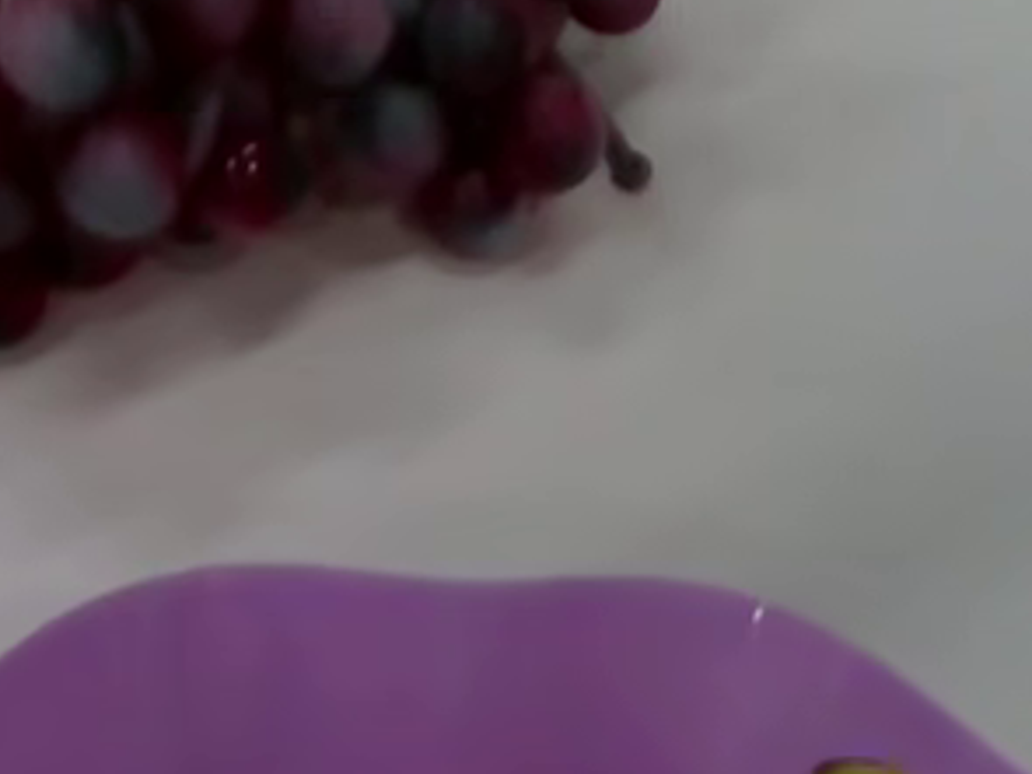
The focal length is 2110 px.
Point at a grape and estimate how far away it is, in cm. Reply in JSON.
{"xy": [337, 12], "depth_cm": 30.2}
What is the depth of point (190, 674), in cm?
24.8
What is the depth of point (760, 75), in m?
0.377
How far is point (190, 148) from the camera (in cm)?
30.2
